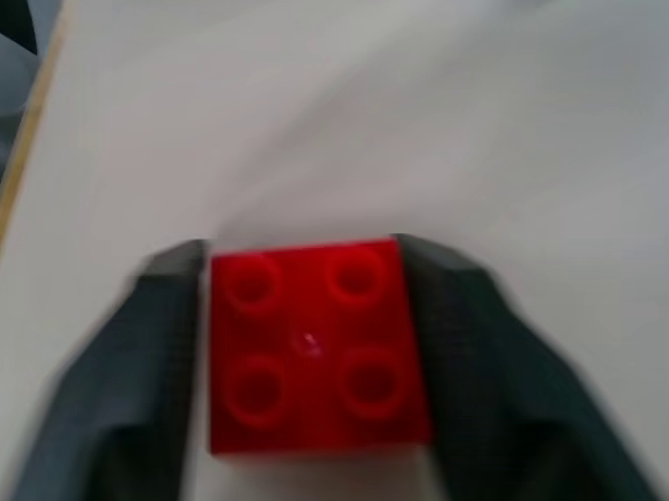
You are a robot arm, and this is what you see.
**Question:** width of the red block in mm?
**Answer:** 30

